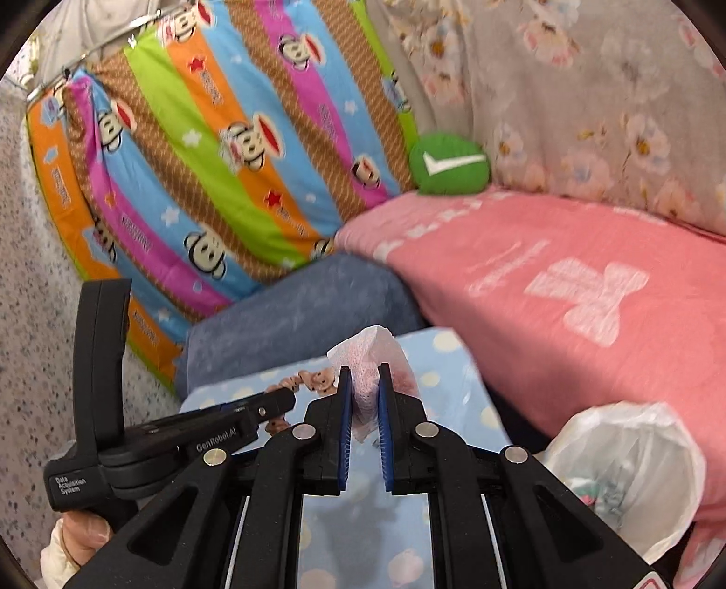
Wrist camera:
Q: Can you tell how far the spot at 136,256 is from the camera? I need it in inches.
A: Roughly 28.4 in from the viewpoint.
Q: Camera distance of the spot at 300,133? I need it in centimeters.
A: Around 88.8 cm.
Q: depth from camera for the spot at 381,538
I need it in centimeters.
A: Roughly 25.2 cm.
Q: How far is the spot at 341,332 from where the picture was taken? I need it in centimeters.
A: Depth: 79.6 cm.
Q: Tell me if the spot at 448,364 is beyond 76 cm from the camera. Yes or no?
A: No.
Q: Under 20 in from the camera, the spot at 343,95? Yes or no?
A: No.
